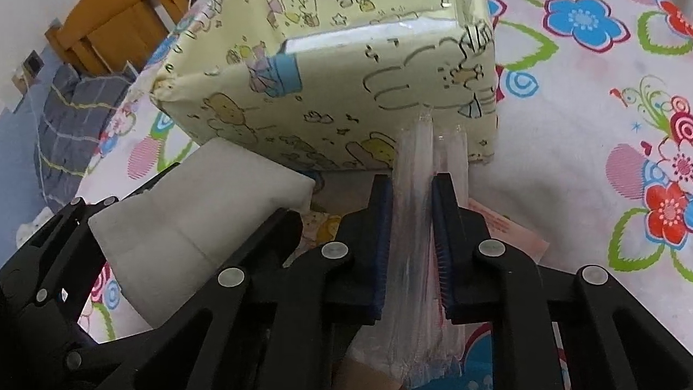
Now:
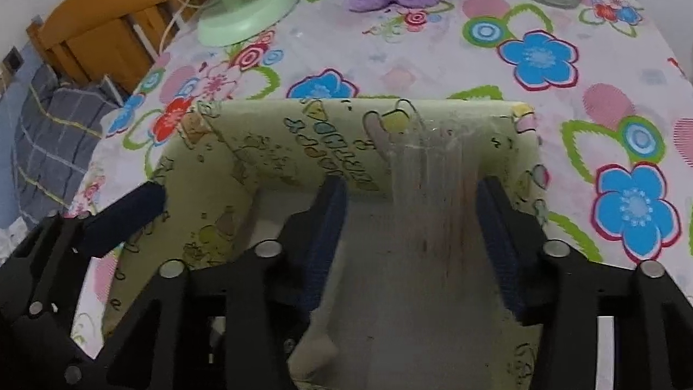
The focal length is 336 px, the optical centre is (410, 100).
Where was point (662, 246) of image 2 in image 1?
[612, 42]
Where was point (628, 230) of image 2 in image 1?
[577, 31]
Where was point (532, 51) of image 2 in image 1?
out of view
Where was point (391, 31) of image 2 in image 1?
out of view
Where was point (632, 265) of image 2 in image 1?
[586, 51]
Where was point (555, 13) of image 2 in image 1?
out of view
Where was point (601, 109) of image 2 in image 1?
out of view
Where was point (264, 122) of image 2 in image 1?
out of view
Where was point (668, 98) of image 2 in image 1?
out of view
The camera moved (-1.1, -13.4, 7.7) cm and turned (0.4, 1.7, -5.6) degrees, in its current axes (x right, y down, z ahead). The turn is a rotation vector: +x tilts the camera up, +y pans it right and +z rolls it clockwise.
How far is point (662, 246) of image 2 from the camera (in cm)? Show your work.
Match in image 1: (612, 42)
Lens distortion: too large to triangulate
Depth by eye: about 17.0 cm
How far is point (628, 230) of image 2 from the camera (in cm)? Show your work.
Match in image 1: (577, 31)
Lens distortion: too large to triangulate
Depth by eye: about 18.5 cm
